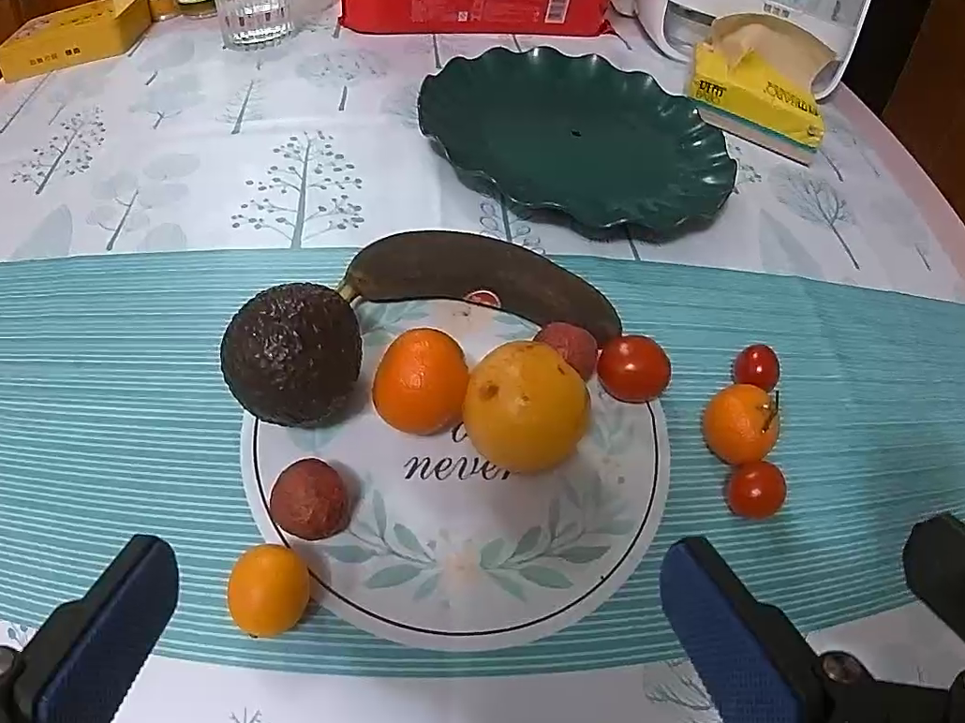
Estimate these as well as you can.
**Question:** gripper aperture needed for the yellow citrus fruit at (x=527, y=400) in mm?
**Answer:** 52 millimetres

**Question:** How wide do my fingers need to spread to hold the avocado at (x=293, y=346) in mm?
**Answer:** 59 millimetres

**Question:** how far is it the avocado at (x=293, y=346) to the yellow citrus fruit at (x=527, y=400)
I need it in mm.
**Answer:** 95 millimetres

